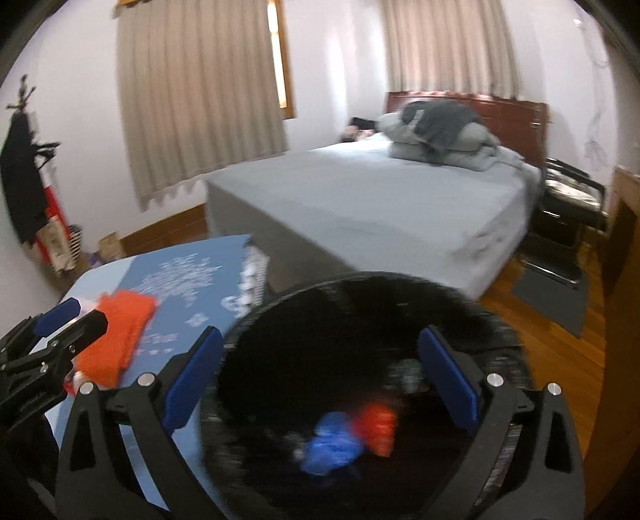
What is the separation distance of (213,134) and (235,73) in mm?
636

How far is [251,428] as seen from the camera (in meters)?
0.223

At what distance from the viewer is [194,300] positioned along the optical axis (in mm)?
355

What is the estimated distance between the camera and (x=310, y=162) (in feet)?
4.733

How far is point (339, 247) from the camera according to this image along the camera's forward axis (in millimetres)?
574

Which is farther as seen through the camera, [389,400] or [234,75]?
[234,75]

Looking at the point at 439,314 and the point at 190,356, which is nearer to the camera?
the point at 190,356

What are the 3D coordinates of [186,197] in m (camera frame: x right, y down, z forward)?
(-1.254, -0.602, 1.960)

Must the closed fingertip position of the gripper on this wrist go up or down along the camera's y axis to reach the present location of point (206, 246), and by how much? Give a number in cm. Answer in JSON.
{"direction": "up", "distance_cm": 7.2}

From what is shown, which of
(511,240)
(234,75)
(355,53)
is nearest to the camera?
(511,240)

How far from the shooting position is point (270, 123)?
81.68 inches

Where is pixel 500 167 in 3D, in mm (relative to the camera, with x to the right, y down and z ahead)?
(1129, -602, 1160)

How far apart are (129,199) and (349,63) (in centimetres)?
289.5

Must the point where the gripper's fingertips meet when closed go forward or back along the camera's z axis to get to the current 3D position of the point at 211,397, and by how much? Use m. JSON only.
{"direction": "forward", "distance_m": 0.065}

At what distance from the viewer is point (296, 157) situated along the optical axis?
1.623 metres

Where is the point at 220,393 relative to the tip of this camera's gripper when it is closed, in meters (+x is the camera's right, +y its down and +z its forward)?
(-0.106, 0.098, 0.081)

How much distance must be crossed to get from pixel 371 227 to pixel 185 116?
6.575 feet

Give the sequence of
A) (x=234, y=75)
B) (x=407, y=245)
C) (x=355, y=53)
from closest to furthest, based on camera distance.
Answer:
(x=407, y=245) < (x=234, y=75) < (x=355, y=53)

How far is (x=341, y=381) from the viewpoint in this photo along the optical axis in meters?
0.329

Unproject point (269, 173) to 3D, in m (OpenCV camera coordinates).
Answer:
(-0.288, -0.487, 1.259)

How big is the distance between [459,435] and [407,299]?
0.192m

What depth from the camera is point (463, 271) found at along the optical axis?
58.0 centimetres

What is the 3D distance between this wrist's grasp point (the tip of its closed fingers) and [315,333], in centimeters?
20.6

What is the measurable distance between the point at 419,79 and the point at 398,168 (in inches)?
63.65

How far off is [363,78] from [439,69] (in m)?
1.097

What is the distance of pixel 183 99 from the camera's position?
1494 mm
